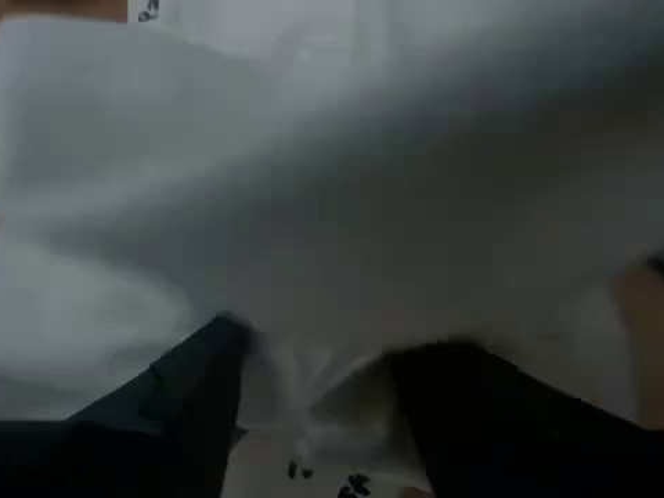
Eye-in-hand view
The left/right gap between the gripper fingers and the cloth at column 311, row 381 measures 0.2 centimeters left.
The camera sees the cloth at column 311, row 381 at a depth of 9.8 centimeters.
Seen from the wrist camera, the cloth at column 311, row 381 sits off the gripper axis vertically, at 0.5 centimeters down.
